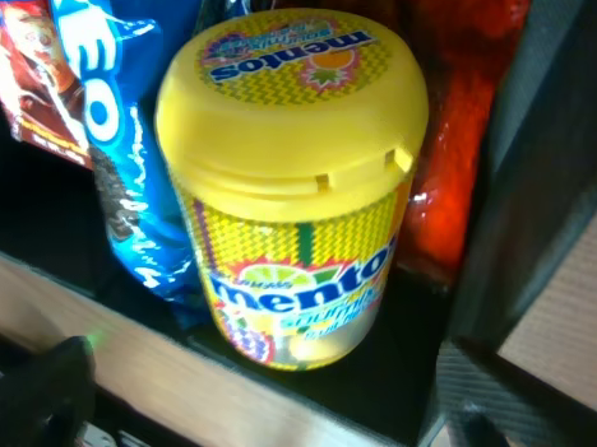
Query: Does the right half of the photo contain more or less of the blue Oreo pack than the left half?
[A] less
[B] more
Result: A
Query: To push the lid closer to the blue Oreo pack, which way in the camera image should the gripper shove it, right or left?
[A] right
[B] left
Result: B
